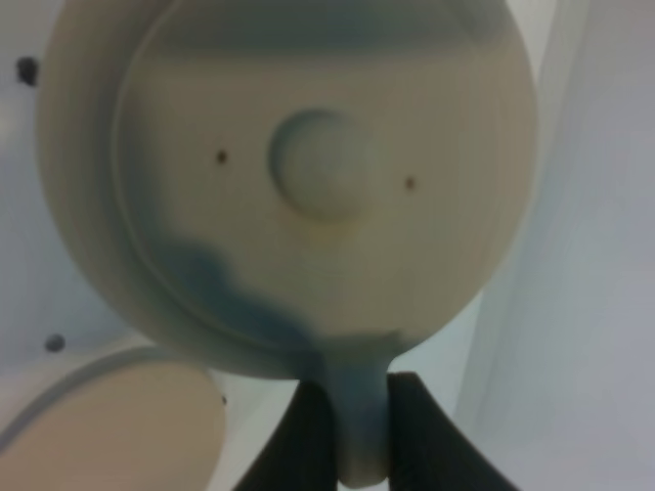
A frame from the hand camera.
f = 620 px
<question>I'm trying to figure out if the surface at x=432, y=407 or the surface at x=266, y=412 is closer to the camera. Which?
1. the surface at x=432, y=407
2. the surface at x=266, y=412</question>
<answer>1.</answer>
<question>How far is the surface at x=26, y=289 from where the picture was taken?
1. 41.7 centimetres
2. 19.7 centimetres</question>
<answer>2.</answer>
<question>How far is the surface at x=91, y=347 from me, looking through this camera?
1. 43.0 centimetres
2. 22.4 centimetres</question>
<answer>2.</answer>
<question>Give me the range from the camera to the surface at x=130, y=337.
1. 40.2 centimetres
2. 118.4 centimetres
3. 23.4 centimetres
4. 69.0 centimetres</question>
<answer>3.</answer>
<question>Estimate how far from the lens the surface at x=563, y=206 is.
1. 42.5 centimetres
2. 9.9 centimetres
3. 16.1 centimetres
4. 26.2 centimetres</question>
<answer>1.</answer>
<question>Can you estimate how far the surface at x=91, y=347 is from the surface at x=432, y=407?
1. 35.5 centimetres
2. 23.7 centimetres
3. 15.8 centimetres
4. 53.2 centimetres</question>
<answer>3.</answer>
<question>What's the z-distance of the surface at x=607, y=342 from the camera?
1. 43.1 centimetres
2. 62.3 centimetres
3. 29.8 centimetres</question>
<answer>1.</answer>
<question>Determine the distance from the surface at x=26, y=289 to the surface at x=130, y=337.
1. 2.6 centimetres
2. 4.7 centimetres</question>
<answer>2.</answer>
